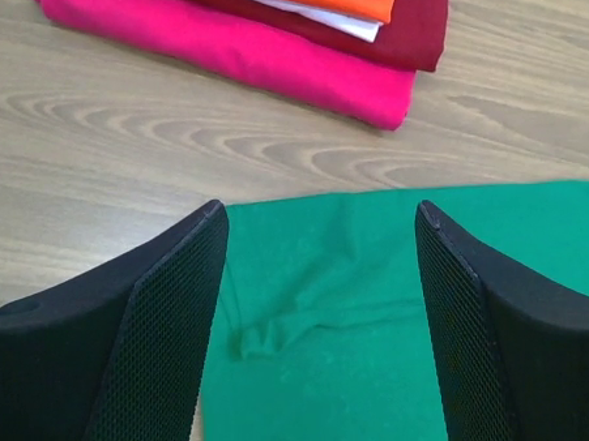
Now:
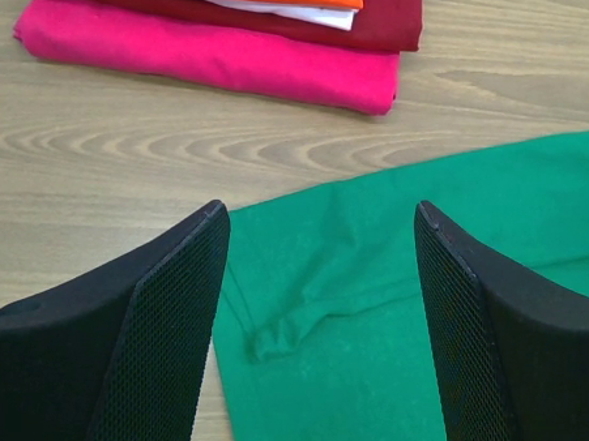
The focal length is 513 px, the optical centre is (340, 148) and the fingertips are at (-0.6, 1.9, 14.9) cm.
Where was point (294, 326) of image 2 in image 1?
[282, 331]
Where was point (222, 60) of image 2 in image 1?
[240, 52]
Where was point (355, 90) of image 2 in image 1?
[369, 102]
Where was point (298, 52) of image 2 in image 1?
[317, 56]
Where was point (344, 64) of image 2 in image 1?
[361, 75]
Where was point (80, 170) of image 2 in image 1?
[80, 142]
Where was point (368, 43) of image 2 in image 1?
[388, 58]
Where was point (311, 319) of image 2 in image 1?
[300, 326]
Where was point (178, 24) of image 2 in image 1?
[202, 9]
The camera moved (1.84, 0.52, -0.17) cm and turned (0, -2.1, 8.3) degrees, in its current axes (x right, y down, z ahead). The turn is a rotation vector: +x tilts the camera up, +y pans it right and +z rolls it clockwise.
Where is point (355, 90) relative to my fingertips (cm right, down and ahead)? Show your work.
In image 1: (369, 102)
Lens distortion: small
Corrected for the turn = (369, 102) rotated by (0, 2.1, -8.3) degrees = (381, 97)
Shift in x = 381 − 355 = 26 px
Pixels from centre = 381 − 340 = 41 px
Depth = (focal length × move right − pixels from centre × move ahead) ÷ shift = (513 × 1.84 − 41 × (-0.17)) ÷ 26 = (943.92 − (-6.97)) ÷ 26 = 950.89 ÷ 26 = 36.6 cm
Right of the camera = (x − centre x) × depth ÷ focal length = (355 − 340) × 36.6 ÷ 513 = 1.1 cm
Down from the camera = (y − centre y) × depth ÷ focal length = (90 − 148) × 36.6 ÷ 513 = -4.1 cm
From the fingertips = (right, down, depth) − fingertips = (1.1, -4.1, 36.6) − (-0.6, 1.9, 14.9) = (1.7, -6.0, 21.7) cm
Is that point where the fingertips would close? no
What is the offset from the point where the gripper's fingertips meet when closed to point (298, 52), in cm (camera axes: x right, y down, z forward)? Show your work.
In image 1: (317, 56)
Lens distortion: small
Corrected for the turn = (317, 56) rotated by (0, 2.1, -8.3) degrees = (323, 59)
Shift in x = 323 − 298 = 25 px
Pixels from centre = 323 − 340 = -17 px
Depth = (focal length × move right − pixels from centre × move ahead) ÷ shift = (513 × 1.84 − (-17) × (-0.17)) ÷ 25 = (943.92 − 2.89) ÷ 25 = 941.03 ÷ 25 = 37.6 cm
Right of the camera = (x − centre x) × depth ÷ focal length = (298 − 340) × 37.6 ÷ 513 = -3.1 cm
Down from the camera = (y − centre y) × depth ÷ focal length = (52 − 148) × 37.6 ÷ 513 = -7.0 cm
From the fingertips = (right, down, depth) − fingertips = (-3.1, -7.0, 37.6) − (-0.6, 1.9, 14.9) = (-2.5, -8.9, 22.7) cm
Is that point where the fingertips would close? no
